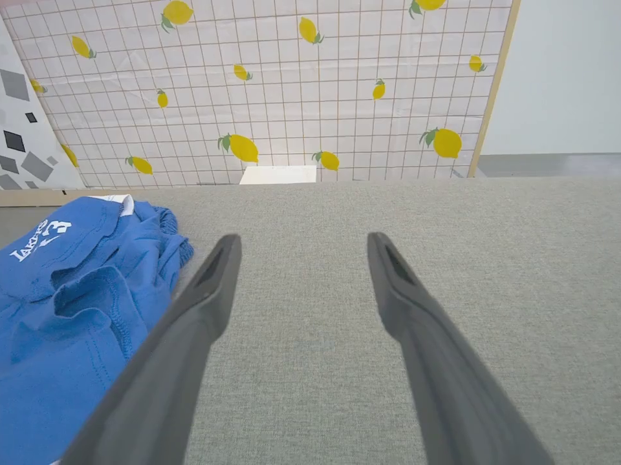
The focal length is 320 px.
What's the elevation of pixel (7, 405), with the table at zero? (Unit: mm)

about 28 millimeters

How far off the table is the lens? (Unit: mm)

about 223 millimeters

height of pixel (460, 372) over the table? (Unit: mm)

about 162 millimeters

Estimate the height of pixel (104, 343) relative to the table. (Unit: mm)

about 37 millimeters

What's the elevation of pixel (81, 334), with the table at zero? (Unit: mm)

about 38 millimeters

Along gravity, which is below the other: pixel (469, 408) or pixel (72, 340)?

pixel (72, 340)

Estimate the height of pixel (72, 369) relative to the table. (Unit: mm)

about 35 millimeters

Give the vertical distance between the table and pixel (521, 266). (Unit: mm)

about 0 millimeters

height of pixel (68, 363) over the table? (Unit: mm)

about 36 millimeters

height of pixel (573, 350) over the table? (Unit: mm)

about 0 millimeters

